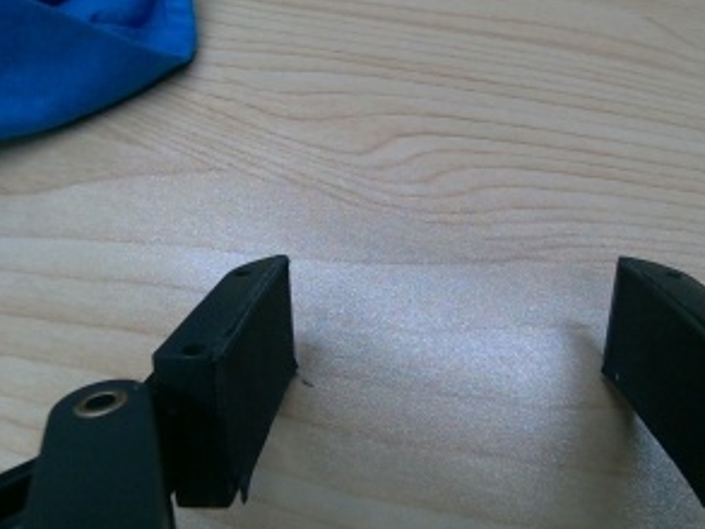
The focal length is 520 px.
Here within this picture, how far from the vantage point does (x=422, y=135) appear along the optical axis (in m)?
0.13

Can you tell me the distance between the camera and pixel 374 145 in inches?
5.26

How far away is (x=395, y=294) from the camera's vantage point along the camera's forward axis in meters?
0.11

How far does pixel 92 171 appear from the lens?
0.14m

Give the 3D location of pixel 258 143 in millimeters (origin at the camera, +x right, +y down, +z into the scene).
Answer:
(-24, -31, 138)

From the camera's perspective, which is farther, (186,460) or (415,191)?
(415,191)

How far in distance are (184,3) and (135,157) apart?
52mm

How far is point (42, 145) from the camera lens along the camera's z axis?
0.470ft

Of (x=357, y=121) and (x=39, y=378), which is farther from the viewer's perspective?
(x=357, y=121)

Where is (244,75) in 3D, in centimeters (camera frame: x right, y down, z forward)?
(-3.0, -5.4, 15.1)

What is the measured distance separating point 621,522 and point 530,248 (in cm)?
5.7

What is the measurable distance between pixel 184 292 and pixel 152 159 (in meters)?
0.04

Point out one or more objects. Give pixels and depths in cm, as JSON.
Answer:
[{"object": "cloth", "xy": [30, 42], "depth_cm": 12.9}]

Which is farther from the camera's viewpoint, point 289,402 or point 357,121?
point 357,121

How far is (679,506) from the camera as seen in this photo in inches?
3.41

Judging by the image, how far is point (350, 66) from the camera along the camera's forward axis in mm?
150

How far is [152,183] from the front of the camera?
5.26 inches

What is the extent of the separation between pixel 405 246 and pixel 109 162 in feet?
0.26
